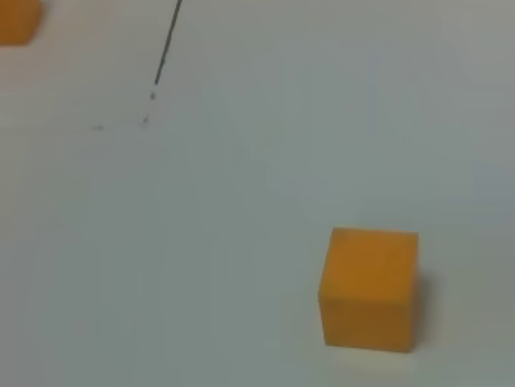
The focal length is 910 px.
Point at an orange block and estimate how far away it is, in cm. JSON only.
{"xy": [368, 283], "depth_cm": 39.6}
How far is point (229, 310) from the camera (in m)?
0.45
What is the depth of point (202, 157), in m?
0.52
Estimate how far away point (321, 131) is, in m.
0.52
